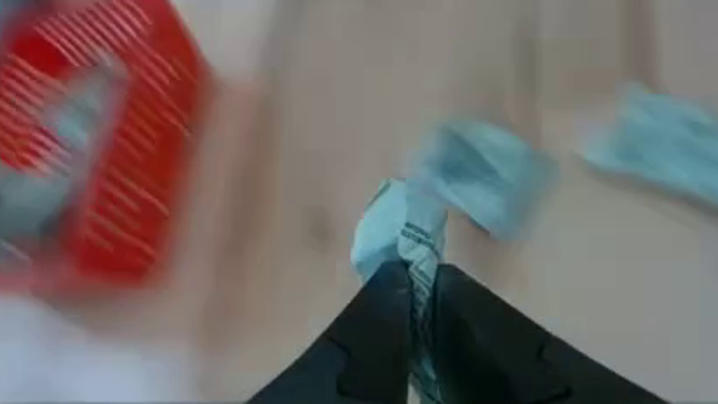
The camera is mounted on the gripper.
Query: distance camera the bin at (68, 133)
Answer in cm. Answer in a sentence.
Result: The depth of the bin at (68, 133) is 28.1 cm.
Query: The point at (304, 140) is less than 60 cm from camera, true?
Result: yes
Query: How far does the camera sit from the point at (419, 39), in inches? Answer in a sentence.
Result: Looking through the camera, the point at (419, 39) is about 9.8 in away.
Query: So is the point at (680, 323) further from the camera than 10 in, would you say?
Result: no
